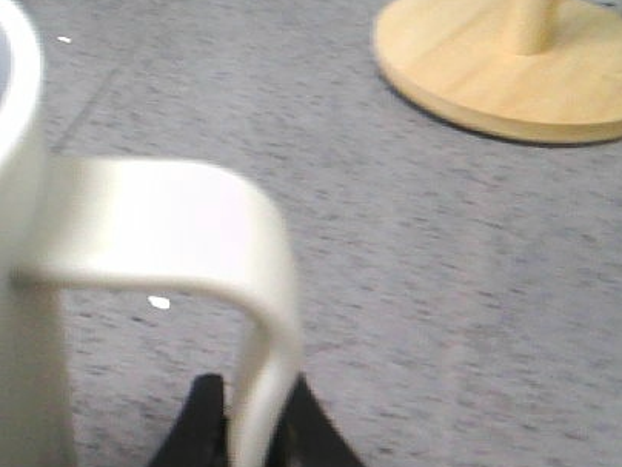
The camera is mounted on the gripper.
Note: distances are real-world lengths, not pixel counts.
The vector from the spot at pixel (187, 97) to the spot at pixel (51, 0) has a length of 12.9 centimeters.
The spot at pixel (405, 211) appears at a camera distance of 26.5 centimeters.
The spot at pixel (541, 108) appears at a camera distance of 30.1 centimeters.
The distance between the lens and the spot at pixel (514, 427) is 19.8 centimeters.
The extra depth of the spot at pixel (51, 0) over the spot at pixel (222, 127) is 8.8 centimeters.
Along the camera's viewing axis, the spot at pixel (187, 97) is 31.7 centimeters out.
